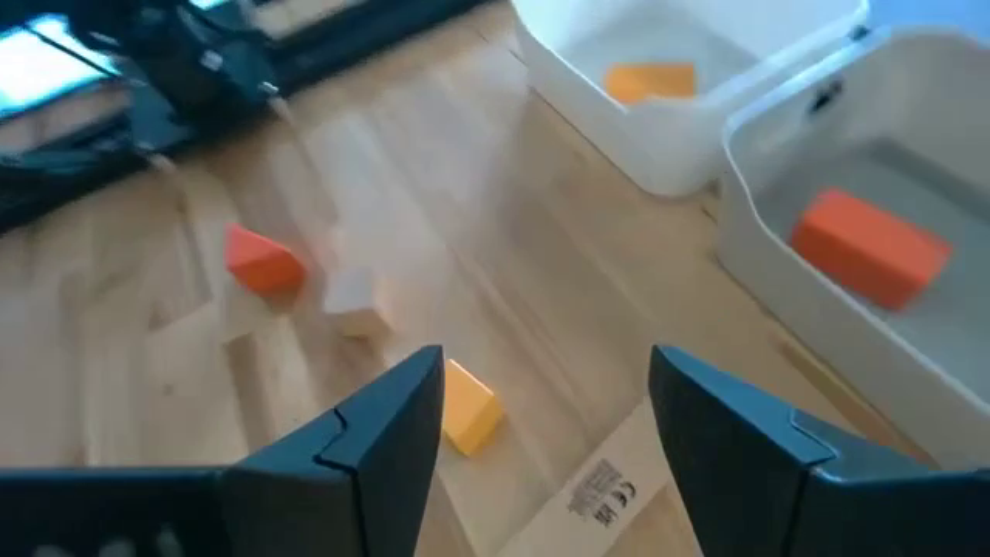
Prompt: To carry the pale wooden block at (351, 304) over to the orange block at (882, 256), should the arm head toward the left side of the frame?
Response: no

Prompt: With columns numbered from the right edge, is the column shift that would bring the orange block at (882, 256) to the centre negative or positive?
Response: positive

